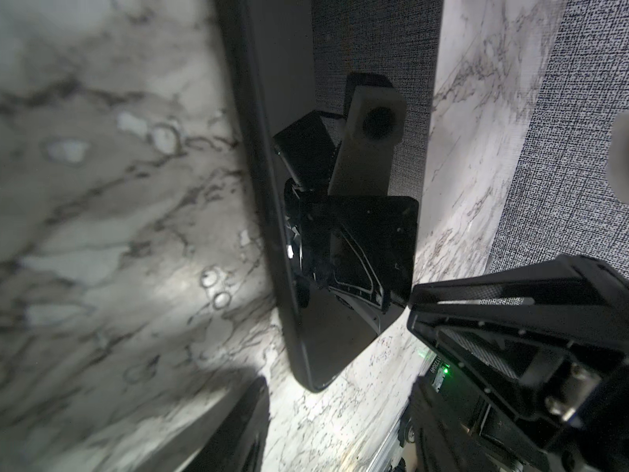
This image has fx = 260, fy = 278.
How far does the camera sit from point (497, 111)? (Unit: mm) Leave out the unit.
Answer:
225
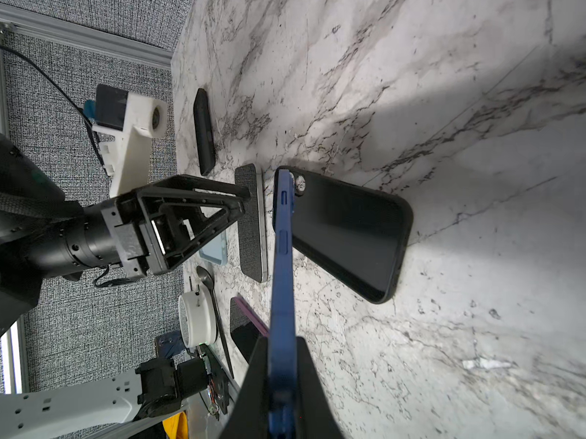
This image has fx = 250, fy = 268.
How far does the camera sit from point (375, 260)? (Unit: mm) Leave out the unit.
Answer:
180
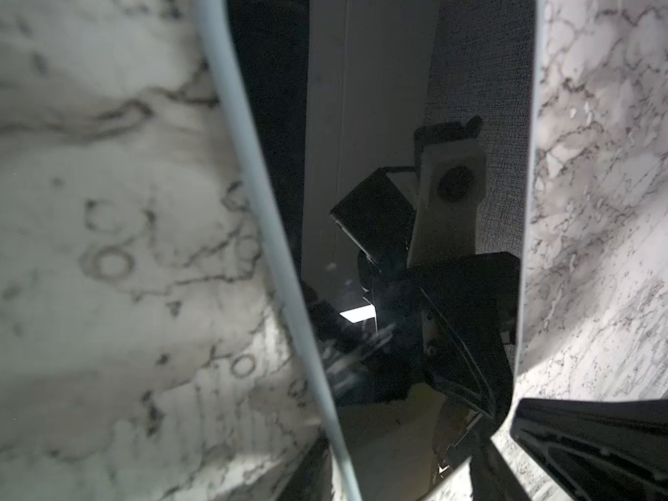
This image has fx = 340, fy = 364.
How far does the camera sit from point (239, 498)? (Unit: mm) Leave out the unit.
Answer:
87
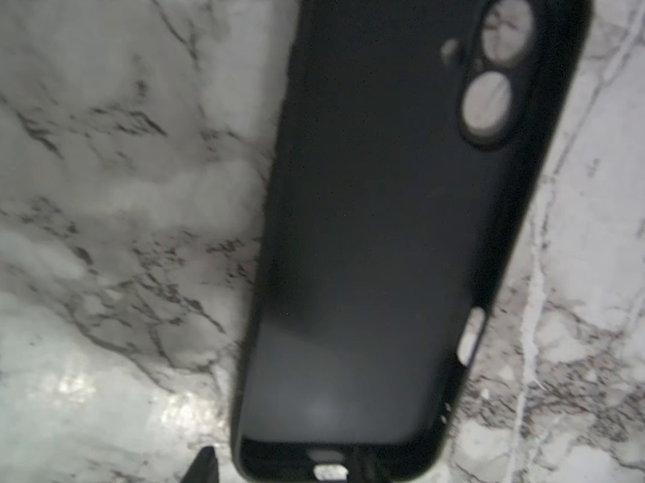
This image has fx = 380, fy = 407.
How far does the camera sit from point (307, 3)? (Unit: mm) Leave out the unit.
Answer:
92
